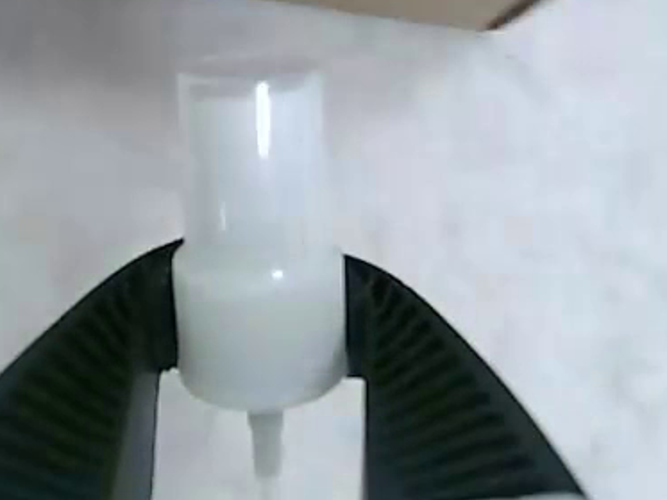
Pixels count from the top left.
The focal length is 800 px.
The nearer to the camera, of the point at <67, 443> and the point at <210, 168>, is the point at <67, 443>.
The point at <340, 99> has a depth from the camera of 190 mm.
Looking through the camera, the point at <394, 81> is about 189 mm away.
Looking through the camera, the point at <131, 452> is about 97 mm away.
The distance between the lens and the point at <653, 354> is 193 mm.
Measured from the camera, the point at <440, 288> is 193 mm away.
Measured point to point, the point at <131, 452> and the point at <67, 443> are 8 mm apart.
